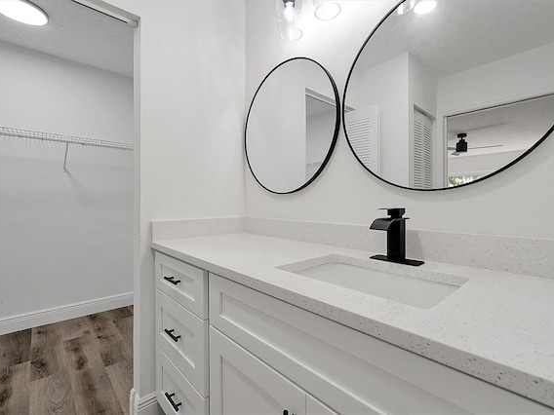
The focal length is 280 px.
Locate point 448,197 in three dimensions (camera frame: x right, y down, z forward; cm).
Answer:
(61, -4, 98)

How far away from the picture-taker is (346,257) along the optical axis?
1101 millimetres

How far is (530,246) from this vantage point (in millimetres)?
810

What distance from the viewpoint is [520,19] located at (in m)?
0.84

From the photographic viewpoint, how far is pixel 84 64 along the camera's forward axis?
266cm

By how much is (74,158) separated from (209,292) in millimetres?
2374

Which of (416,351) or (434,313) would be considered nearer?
(416,351)

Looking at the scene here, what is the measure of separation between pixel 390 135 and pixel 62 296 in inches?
117

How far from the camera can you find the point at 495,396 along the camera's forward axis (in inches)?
15.4

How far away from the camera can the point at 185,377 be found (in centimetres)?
115

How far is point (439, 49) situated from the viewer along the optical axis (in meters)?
1.01

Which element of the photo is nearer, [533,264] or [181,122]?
[533,264]

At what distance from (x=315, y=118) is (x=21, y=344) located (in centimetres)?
265

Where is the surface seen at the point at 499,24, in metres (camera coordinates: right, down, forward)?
(0.71, -0.58, 0.88)

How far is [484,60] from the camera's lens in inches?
36.0

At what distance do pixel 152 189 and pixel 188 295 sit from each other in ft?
2.04

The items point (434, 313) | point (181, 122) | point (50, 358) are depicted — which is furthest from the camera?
point (50, 358)

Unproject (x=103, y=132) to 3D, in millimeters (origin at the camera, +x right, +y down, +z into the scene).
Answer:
(-1693, -739, 2763)

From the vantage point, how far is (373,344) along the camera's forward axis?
20.9 inches

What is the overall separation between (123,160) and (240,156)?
167 cm

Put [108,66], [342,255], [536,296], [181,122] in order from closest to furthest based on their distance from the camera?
[536,296] < [342,255] < [181,122] < [108,66]

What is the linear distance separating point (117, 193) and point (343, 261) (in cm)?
257

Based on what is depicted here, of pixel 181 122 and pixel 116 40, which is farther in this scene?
pixel 116 40
